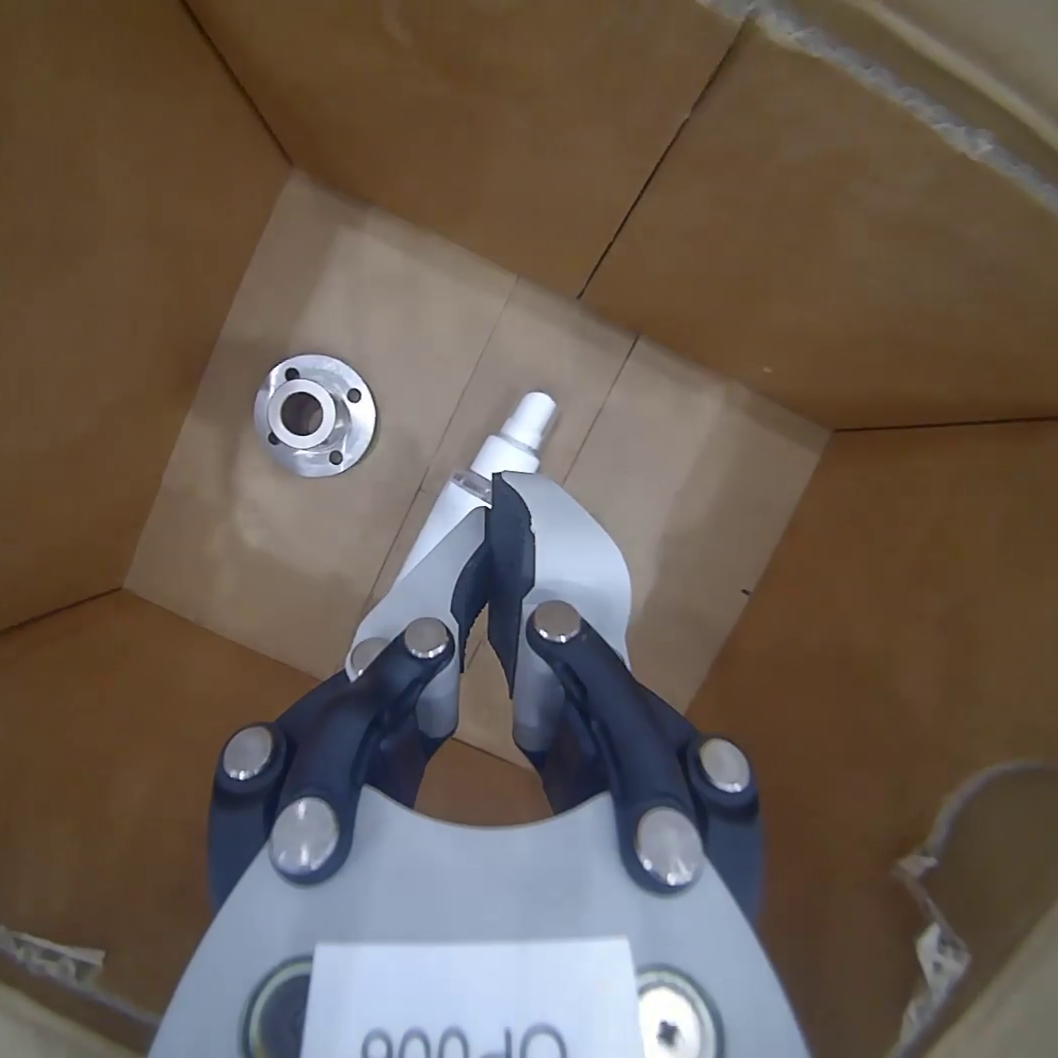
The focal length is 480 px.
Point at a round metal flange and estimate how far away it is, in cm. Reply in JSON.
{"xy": [312, 409], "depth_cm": 22.0}
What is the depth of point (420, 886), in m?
0.054
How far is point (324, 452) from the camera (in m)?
0.225
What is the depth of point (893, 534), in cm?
16.9
